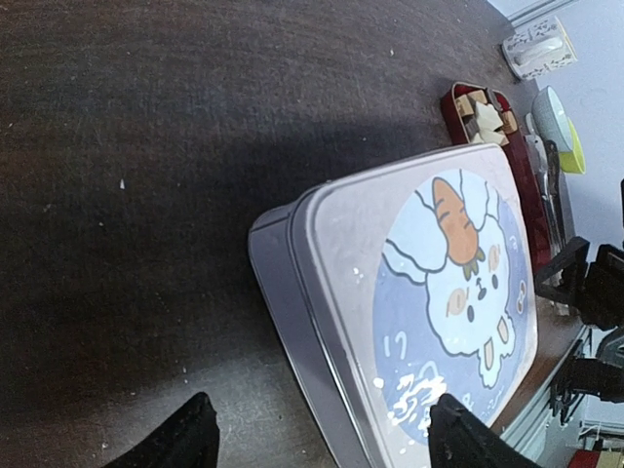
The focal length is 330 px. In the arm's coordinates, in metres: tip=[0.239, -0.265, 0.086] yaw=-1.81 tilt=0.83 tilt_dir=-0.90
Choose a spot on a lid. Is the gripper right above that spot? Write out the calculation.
Lid: at (416, 241)
Spot straight below the gripper: (239, 370)
Offset right in the picture ~ 0.062 m
Offset up in the picture ~ 0.065 m
Picture right, in the arm's axes = (cos(yaw), sin(yaw)) = (cos(-1.81), sin(-1.81)) = (-0.237, -0.972)
Picture up, in the arm's axes = (-sin(yaw), cos(yaw)) = (0.972, -0.237)
Move = offset right * picture right + offset up * picture up = 0.062 * (-0.237, -0.972) + 0.065 * (0.972, -0.237) = (0.048, -0.076) m
Goal = tip + move = (0.239, -0.265) + (0.048, -0.076) = (0.287, -0.341) m
Length of the move = sqrt(0.048**2 + (-0.076)**2) = 0.090 m
Lined up (within 0.02 m)? 0.090 >= 0.02, so no
